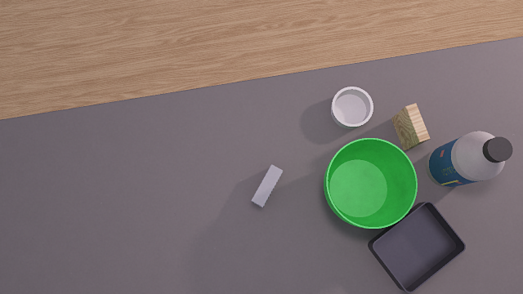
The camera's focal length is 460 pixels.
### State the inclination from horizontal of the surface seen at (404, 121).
90°

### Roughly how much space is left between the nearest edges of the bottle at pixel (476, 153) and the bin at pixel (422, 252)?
35 mm

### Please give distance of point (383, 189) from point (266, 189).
178 mm

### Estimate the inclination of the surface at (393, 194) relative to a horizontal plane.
71°

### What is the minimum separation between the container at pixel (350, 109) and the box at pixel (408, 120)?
35 mm

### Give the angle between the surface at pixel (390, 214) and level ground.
80°

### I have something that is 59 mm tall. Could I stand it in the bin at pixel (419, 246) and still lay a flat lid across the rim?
No

